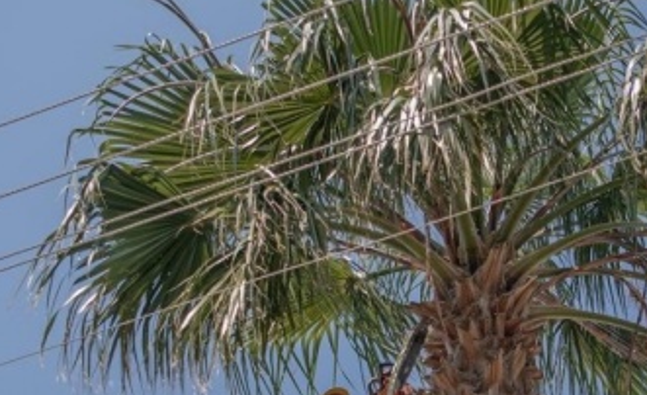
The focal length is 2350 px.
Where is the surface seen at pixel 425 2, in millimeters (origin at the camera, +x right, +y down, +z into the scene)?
(523, -1002, 12130)

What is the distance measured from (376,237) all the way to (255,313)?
0.77 m

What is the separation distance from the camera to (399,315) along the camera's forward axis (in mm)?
13513

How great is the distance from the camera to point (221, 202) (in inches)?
478

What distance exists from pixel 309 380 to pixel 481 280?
2234 mm

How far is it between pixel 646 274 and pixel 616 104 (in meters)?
1.03

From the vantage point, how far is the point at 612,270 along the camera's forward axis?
478 inches

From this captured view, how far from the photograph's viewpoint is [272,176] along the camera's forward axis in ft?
37.7

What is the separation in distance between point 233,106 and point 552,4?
173 cm

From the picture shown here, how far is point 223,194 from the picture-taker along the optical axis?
1165 centimetres

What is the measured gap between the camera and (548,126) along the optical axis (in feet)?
38.0

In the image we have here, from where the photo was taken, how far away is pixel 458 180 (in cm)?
1099

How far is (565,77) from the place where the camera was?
36.7 ft

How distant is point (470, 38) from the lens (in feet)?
36.8

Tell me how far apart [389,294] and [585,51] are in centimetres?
233

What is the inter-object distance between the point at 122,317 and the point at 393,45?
1988 mm

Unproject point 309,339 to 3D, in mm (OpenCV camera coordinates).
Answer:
(-80, 823, 13681)

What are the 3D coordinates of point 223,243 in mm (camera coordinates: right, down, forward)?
(-492, 227, 11679)
